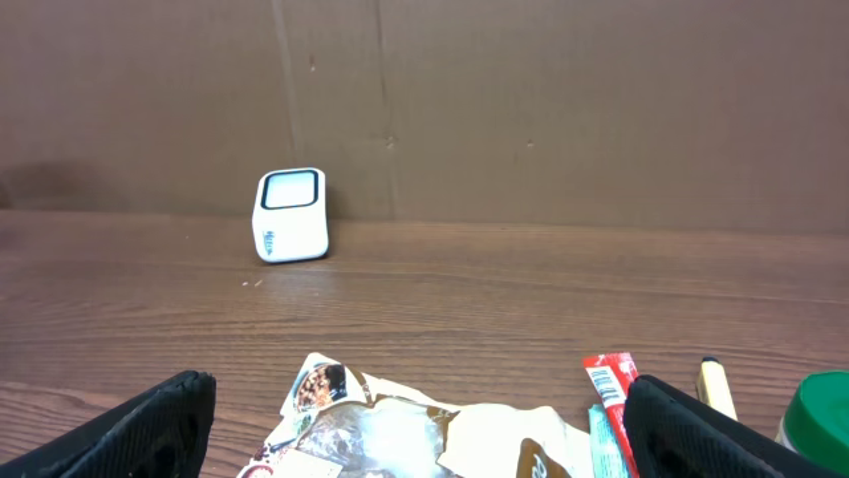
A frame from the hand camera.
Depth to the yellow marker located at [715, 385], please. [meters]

0.293

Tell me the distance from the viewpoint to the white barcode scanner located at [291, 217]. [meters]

0.526

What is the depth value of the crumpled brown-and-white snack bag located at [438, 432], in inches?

10.3

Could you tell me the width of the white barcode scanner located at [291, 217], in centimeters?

9.0

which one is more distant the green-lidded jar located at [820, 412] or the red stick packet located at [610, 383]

red stick packet

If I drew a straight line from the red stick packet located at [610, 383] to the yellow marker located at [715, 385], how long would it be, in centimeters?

7.6

